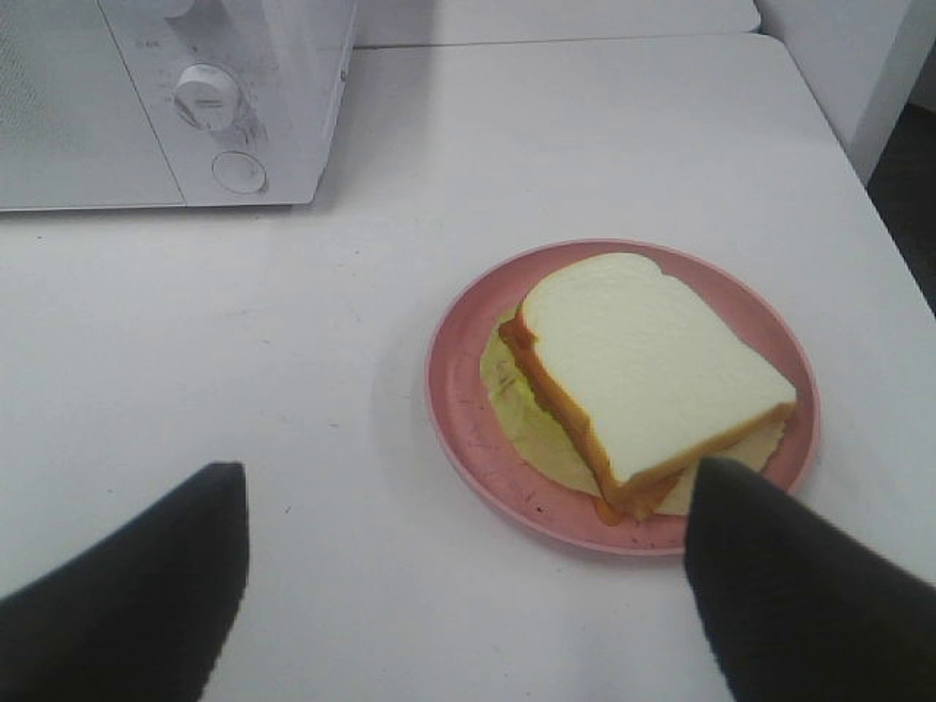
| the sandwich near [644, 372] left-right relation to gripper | Right. |
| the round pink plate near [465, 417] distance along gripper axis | 26.6cm. |
